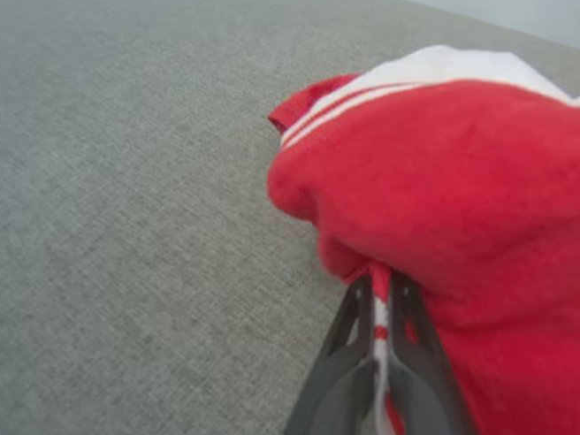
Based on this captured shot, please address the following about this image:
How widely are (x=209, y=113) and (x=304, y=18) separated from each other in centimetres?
12.4

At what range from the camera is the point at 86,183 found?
183 mm

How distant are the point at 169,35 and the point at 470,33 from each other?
0.578 feet

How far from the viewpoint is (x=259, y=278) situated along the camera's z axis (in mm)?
134

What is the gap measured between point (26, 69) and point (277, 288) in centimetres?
21.1

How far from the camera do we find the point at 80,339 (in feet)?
0.437

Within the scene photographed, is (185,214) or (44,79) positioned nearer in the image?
(185,214)

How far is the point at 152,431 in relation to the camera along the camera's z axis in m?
0.109

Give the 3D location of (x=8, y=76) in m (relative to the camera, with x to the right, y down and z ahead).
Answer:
(-0.140, -0.070, 0.265)

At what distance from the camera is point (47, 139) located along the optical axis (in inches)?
8.28

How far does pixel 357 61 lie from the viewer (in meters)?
0.233

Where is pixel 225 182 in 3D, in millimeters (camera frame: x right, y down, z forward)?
(-22, -12, 168)

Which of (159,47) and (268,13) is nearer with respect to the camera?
(159,47)

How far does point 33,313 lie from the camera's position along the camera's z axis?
0.144 m

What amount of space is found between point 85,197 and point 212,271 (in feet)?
0.213

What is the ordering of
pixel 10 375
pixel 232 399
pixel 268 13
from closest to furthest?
pixel 232 399 → pixel 10 375 → pixel 268 13

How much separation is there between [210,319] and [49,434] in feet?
0.153

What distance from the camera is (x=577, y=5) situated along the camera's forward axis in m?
0.398

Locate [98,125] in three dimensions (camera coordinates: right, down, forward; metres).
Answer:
(-0.078, -0.037, 0.212)

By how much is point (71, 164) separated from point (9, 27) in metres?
0.182

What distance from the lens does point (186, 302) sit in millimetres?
133

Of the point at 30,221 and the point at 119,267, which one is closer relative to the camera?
the point at 119,267

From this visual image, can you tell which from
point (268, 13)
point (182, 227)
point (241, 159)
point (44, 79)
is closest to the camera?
point (182, 227)
